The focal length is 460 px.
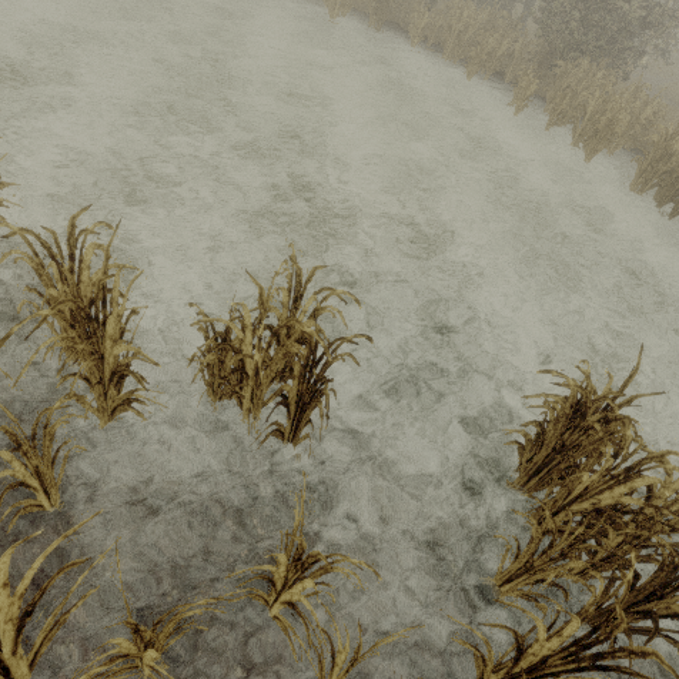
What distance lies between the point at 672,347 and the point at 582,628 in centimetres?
522

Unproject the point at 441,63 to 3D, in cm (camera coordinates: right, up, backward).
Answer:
(354, 956, -1482)

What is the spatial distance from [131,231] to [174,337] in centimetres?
188

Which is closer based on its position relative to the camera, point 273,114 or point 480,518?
point 480,518

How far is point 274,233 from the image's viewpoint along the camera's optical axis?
22.1 ft

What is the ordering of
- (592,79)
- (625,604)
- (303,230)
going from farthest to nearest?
(592,79) > (303,230) > (625,604)

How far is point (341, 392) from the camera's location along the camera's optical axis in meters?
5.16

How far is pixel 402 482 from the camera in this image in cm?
462

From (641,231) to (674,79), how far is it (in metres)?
26.2

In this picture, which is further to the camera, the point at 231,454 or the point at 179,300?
the point at 179,300

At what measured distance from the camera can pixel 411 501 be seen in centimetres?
452

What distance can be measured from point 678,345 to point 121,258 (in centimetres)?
857

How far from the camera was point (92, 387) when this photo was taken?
11.9 ft

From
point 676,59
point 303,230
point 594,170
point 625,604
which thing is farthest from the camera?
point 676,59

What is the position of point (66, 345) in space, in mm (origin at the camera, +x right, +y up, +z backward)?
(-1769, -27, -3155)

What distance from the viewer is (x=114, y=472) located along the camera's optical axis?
4073 mm

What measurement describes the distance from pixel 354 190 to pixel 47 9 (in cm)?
809

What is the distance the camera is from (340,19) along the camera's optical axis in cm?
1518

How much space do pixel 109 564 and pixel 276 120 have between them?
8.26m

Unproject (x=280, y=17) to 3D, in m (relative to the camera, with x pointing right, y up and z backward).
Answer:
(-1.83, 10.04, -13.64)

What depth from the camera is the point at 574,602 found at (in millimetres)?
4233

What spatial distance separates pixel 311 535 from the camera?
4.10 metres

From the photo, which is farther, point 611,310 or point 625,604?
point 611,310
